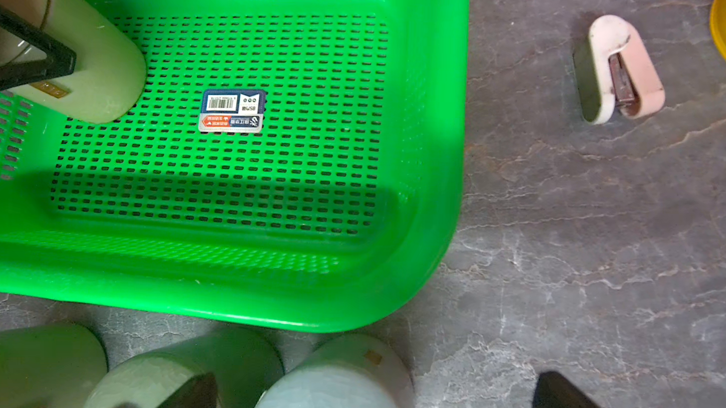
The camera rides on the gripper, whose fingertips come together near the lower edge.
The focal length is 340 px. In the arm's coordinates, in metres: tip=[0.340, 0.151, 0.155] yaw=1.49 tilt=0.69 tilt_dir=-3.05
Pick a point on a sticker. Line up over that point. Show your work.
Sticker: at (234, 108)
Spot straight below the gripper: (399, 330)
Error right in the picture ≈ -0.133 m
Error up in the picture ≈ 0.159 m
Picture right, in the arm's axes = (cos(yaw), sin(yaw)) = (cos(1.49), sin(1.49)) = (0.081, 0.997)
Picture up, in the arm's axes = (-sin(yaw), cos(yaw)) = (-0.997, 0.081)
Move = error right × picture right + error up × picture up = -0.133 × (0.081, 0.997) + 0.159 × (-0.997, 0.081) = (-0.169, -0.120) m
Goal = tip + move = (0.340, 0.151) + (-0.169, -0.120) = (0.171, 0.031) m
Length of the move = √((-0.169)² + (-0.120)²) = 0.207 m
Lined up already (within 0.02 m)? 0.207 ≥ 0.02, so no
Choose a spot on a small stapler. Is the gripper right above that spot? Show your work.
Small stapler: at (616, 73)
Spot straight below the gripper: (399, 330)
Error right in the picture ≈ 0.150 m
Error up in the picture ≈ 0.161 m
Picture right, in the arm's axes = (cos(yaw), sin(yaw)) = (cos(1.49), sin(1.49)) = (0.081, 0.997)
Picture up, in the arm's axes = (-sin(yaw), cos(yaw)) = (-0.997, 0.081)
Move = error right × picture right + error up × picture up = 0.150 × (0.081, 0.997) + 0.161 × (-0.997, 0.081) = (-0.148, 0.163) m
Goal = tip + move = (0.340, 0.151) + (-0.148, 0.163) = (0.192, 0.314) m
Length of the move = √((-0.148)² + 0.163²) = 0.220 m
Lined up (within 0.02 m)? 0.220 ≥ 0.02, so no
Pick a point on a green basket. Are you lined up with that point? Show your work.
Green basket: at (290, 227)
Spot straight below the gripper: (399, 330)
Error right in the picture ≈ -0.082 m
Error up in the picture ≈ 0.068 m
Picture right, in the arm's axes = (cos(yaw), sin(yaw)) = (cos(1.49), sin(1.49)) = (0.081, 0.997)
Picture up, in the arm's axes = (-sin(yaw), cos(yaw)) = (-0.997, 0.081)
Move = error right × picture right + error up × picture up = -0.082 × (0.081, 0.997) + 0.068 × (-0.997, 0.081) = (-0.074, -0.076) m
Goal = tip + move = (0.340, 0.151) + (-0.074, -0.076) = (0.266, 0.075) m
Length of the move = √((-0.074)² + (-0.076)²) = 0.106 m
Lined up (within 0.02 m)? 0.106 ≥ 0.02, so no
